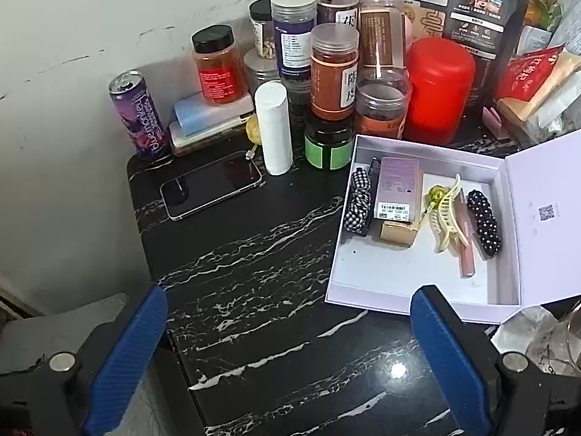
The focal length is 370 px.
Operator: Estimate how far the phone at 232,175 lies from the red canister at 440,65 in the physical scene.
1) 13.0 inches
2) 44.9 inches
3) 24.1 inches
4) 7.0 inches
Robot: 1
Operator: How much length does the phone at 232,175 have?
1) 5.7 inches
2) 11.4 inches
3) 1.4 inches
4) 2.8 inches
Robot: 1
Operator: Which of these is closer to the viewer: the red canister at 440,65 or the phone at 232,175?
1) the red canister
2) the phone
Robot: 1
